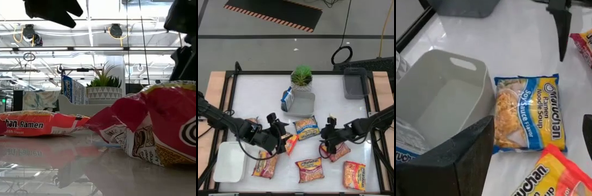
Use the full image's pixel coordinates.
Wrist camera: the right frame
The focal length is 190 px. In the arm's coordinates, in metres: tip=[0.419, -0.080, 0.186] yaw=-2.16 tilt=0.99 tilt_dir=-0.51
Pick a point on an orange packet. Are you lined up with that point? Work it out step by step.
Orange packet: pixel (559, 172)
Spot straight below the gripper: (546, 182)
Offset right in the image ≈ 0.018 m
Offset up in the image ≈ 0.011 m
Image right, in the arm's axes = (cos(yaw), sin(yaw)) = (cos(-2.16), sin(-2.16)) = (-0.556, -0.831)
Image up, in the arm's axes = (-sin(yaw), cos(yaw)) = (0.831, -0.556)
Move = offset right × image right + offset up × image up = 0.018 × (-0.556, -0.831) + 0.011 × (0.831, -0.556) = (-0.001, -0.021) m
Target = tip + move = (0.419, -0.080) + (-0.001, -0.021) = (0.418, -0.101) m
Distance to move = √((-0.001)² + (-0.021)²) = 0.021 m
Lined up (within 0.02 m)? 0.021 ≥ 0.02, so no
